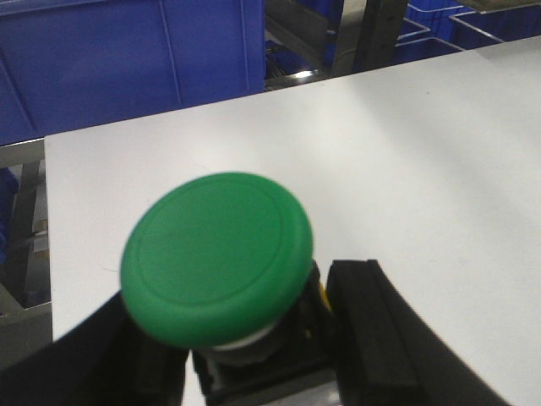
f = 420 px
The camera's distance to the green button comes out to 3 in.
